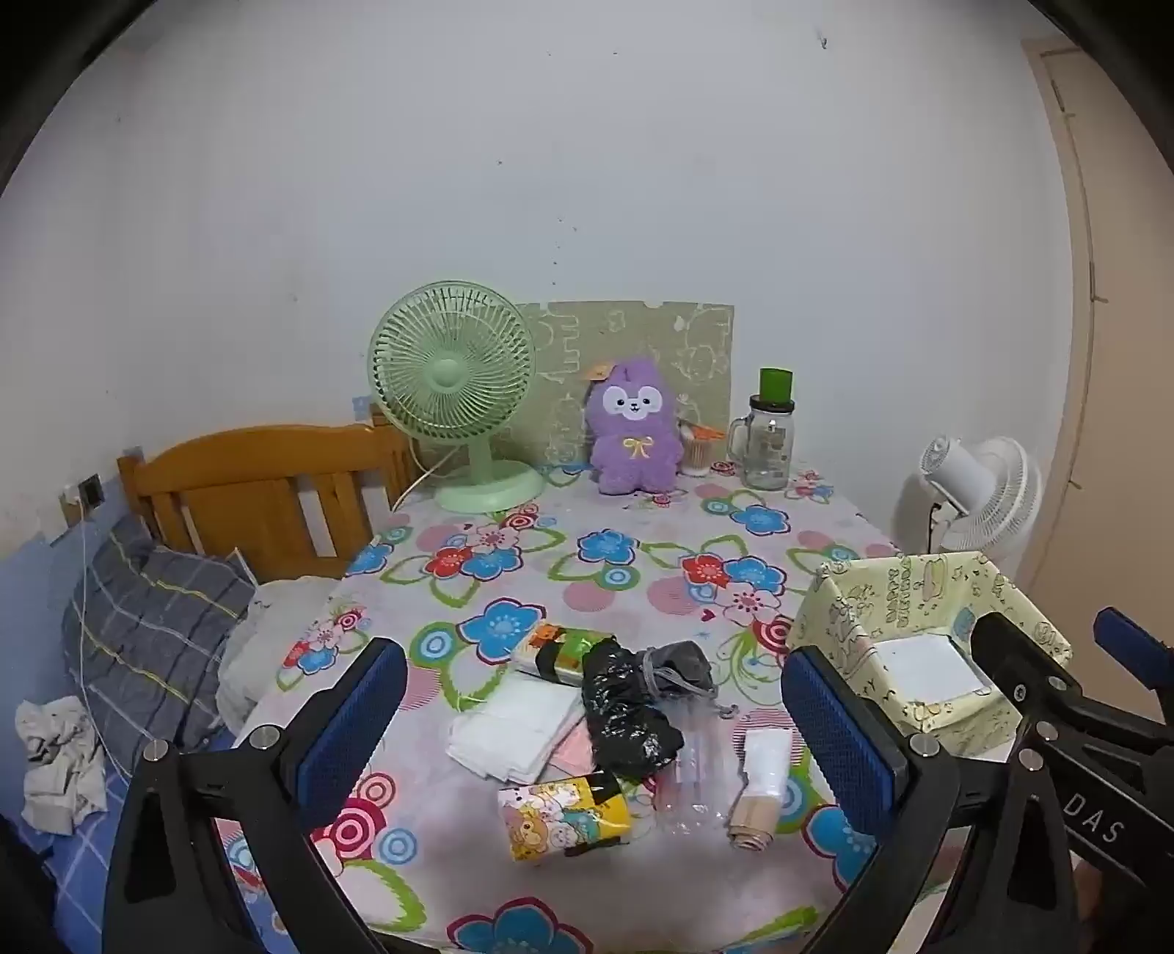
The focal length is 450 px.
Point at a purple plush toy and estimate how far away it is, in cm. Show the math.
Pixel: (635, 426)
Endpoints: (590, 432), (676, 422)
Size in the image = sqrt((676 - 590)**2 + (432 - 422)**2) = 87 px
Physical size ~ 13.2 cm
Depth = focal length * physical size / size in the image = 450 * 13.2 / 87 = 68.3 cm
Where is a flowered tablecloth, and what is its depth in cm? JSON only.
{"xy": [646, 558], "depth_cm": 50.9}
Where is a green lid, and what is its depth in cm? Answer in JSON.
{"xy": [777, 387], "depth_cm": 60.9}
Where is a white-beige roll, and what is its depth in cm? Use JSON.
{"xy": [760, 778], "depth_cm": 23.5}
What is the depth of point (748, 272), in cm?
65.4
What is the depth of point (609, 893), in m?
0.188
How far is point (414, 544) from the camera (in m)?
0.552
